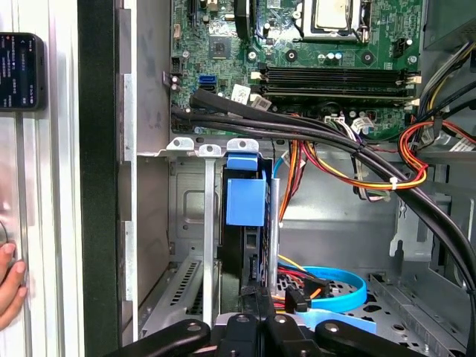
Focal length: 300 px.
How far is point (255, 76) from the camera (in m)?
0.28
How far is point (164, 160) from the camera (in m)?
0.30
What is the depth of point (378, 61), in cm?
28.8
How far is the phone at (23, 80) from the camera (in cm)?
30.8
